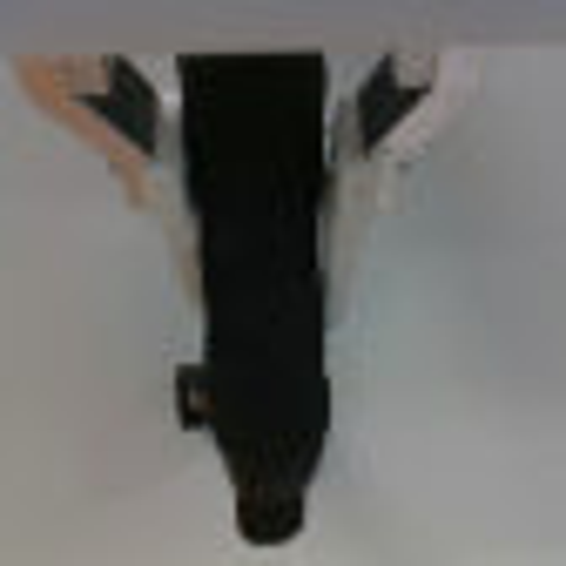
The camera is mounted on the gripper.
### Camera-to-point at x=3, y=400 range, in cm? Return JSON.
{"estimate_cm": 36.1}

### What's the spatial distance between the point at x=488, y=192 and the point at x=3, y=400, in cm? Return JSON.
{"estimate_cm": 27.7}

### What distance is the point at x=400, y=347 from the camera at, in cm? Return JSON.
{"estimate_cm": 37.5}

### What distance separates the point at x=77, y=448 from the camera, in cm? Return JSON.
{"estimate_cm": 36.6}

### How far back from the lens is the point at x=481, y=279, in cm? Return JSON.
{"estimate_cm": 38.2}

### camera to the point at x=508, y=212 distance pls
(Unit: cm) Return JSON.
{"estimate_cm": 38.8}

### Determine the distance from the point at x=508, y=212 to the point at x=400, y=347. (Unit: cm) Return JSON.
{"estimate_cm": 9.5}

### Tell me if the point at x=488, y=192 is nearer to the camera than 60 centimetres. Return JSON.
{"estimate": true}

